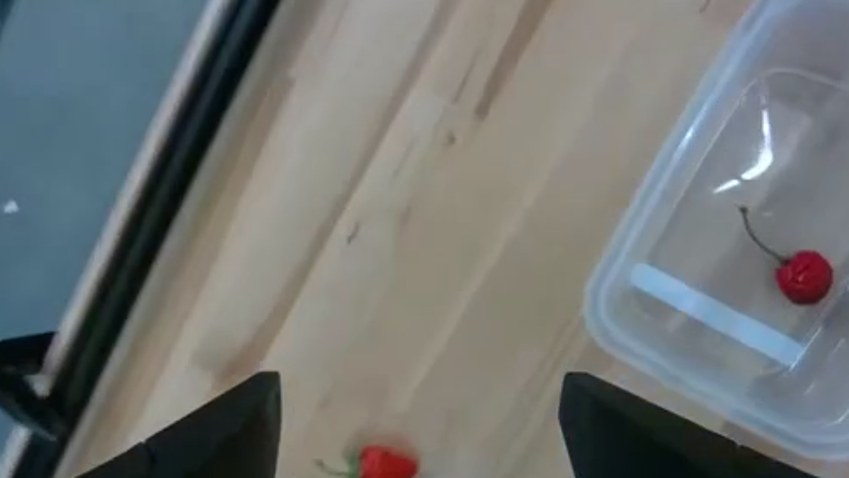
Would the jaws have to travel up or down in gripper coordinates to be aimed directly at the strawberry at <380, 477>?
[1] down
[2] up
[1] down
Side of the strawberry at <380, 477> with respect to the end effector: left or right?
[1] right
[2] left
[2] left
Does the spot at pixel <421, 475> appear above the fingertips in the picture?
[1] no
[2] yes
[1] no
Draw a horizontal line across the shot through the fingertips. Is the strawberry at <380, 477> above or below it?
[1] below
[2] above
[1] below
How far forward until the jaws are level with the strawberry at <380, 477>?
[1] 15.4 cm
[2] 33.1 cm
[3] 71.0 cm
[1] 15.4 cm
